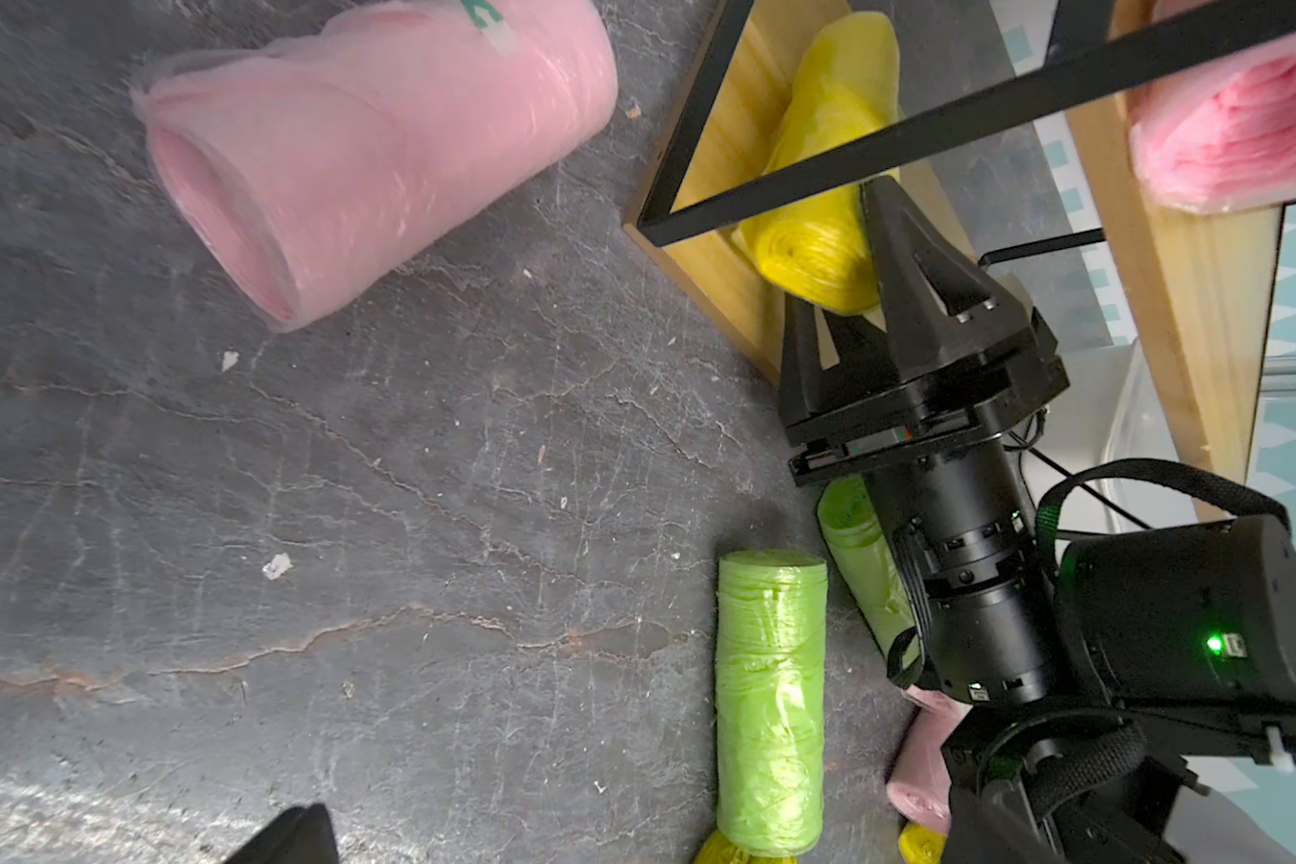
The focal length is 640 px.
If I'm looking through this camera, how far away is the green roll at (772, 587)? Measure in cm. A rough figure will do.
30 cm

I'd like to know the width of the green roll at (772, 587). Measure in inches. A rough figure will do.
2 in

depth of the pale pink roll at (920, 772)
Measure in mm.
440 mm

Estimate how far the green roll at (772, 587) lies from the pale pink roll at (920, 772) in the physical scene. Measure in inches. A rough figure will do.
9 in

